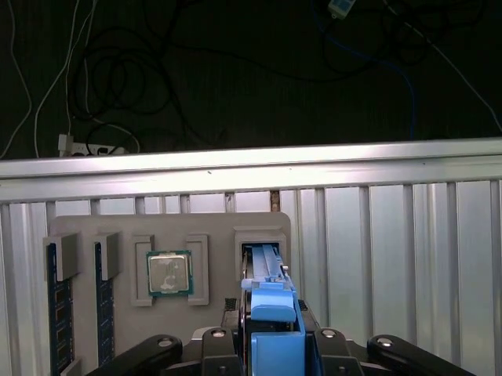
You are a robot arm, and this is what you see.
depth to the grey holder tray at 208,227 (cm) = 27
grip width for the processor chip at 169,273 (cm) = 4
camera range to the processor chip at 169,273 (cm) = 26
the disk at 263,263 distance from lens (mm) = 189
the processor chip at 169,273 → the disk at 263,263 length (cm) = 10
